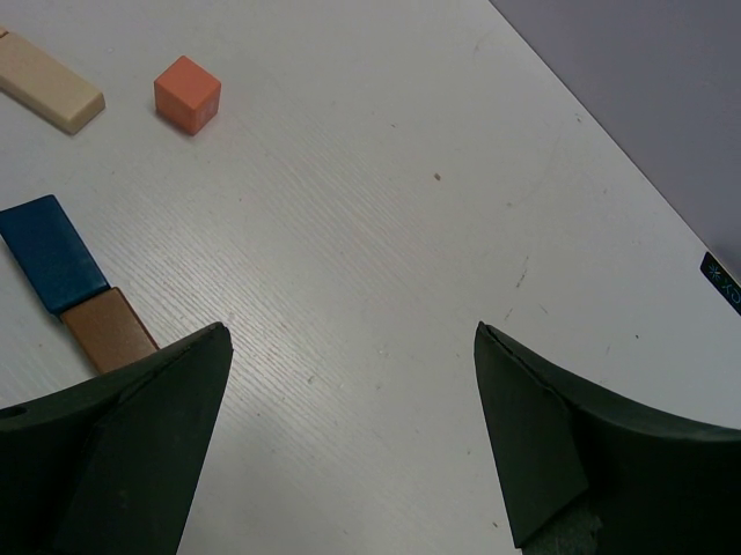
Scanning the image column by column from right to left, which do you reach first, the red-orange block at (186, 91) or the blue block at (37, 230)? Return JSON.
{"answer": "the red-orange block"}
Which way would a fan aimed from the blue block at (37, 230) at the red-orange block at (186, 91) push the air, right or left as seen by the camera? Return JSON.
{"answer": "right"}
If y coordinates were measured upward from the bottom edge of the photo, which of the blue block at (37, 230) or the red-orange block at (186, 91) would have the smaller y? Return JSON.
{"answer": "the blue block"}
